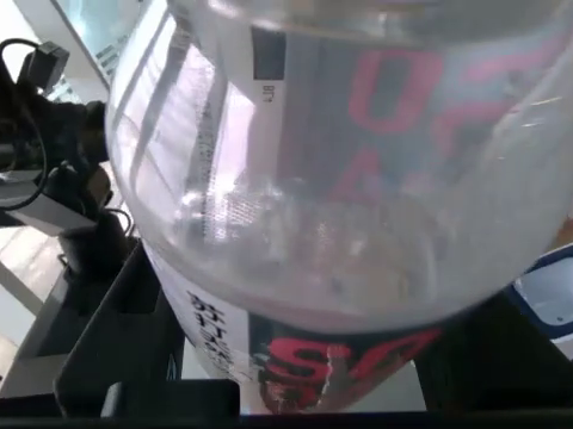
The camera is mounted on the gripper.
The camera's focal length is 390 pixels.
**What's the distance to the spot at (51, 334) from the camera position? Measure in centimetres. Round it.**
That's 43 cm.

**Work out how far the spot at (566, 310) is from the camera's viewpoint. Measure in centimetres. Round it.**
That's 38 cm.

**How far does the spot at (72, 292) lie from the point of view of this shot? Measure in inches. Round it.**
That's 19 in.

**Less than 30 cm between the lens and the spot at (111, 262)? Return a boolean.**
false

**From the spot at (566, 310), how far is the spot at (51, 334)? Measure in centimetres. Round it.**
Approximately 53 cm.

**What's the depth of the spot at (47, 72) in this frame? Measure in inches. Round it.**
14 in from the camera.

